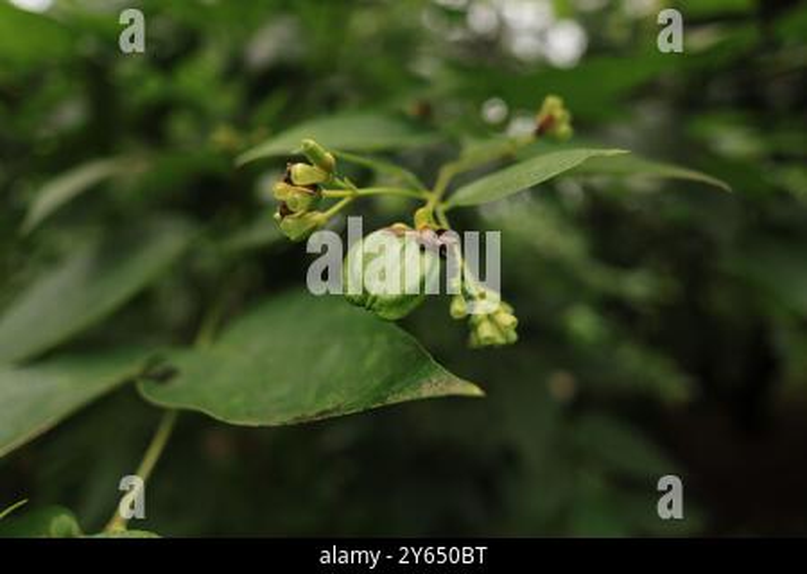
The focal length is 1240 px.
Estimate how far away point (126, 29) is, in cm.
34.5
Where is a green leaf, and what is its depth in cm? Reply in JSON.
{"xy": [303, 365], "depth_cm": 24.4}
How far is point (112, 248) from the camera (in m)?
0.335
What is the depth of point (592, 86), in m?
0.318
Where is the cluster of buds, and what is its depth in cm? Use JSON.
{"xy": [303, 192], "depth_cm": 22.2}
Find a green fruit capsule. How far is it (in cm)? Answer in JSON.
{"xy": [390, 271], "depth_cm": 21.1}
